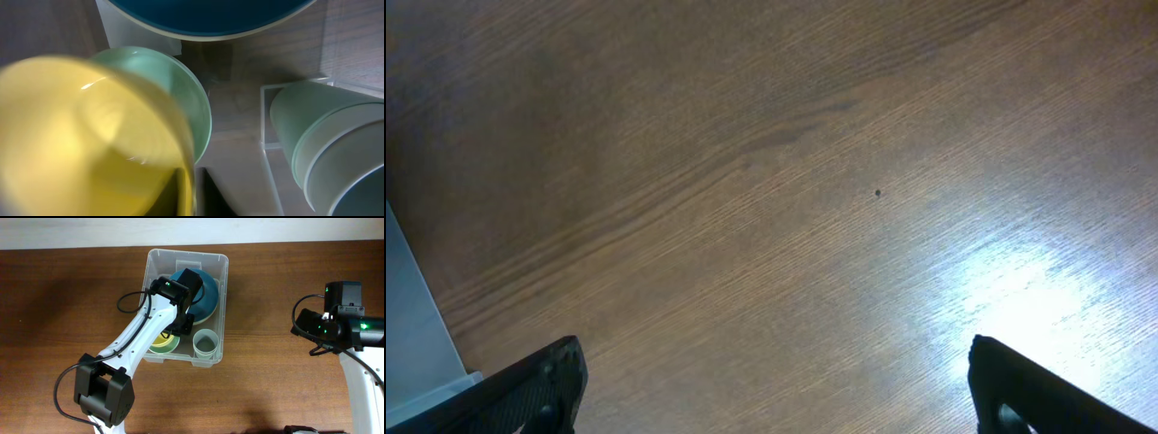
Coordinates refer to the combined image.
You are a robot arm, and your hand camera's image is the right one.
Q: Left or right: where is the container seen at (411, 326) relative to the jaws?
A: That's left.
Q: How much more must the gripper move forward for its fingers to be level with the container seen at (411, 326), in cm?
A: 17.5 centimeters forward.
